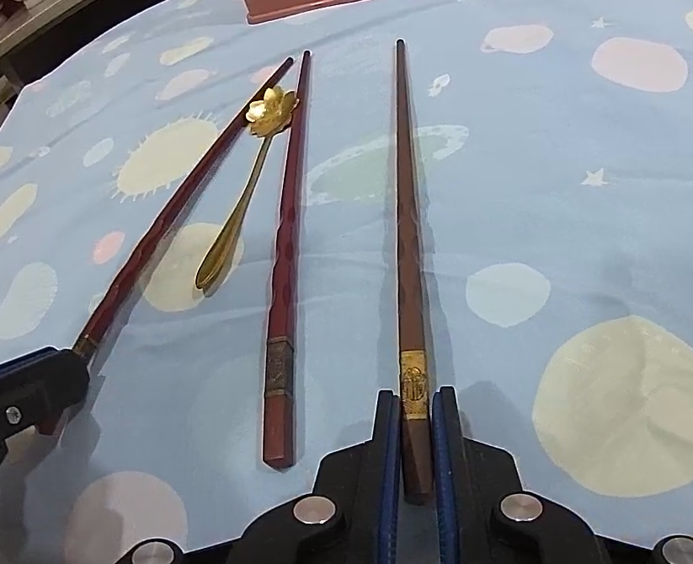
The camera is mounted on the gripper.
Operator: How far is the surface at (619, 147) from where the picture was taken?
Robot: 16.9 centimeters.
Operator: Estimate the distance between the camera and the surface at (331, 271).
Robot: 17.4 centimeters.
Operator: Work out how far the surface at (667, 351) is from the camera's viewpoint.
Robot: 11.9 centimeters.
